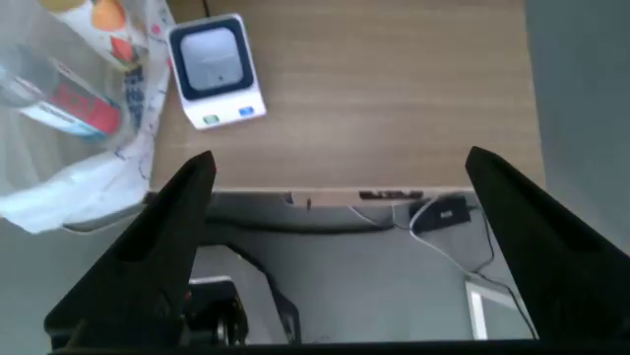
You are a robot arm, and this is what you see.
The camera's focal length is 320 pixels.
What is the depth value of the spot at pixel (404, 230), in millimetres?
It's about 1119 millimetres away.

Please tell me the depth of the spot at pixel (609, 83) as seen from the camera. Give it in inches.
I'd say 51.7 inches.

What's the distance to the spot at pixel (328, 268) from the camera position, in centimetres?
Depth: 107.8 centimetres.

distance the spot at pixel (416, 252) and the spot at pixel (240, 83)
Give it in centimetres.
About 93.5 centimetres, straight-line.

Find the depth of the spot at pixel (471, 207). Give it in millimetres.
I'd estimate 1100 millimetres.

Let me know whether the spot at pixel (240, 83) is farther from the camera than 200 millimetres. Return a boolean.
True

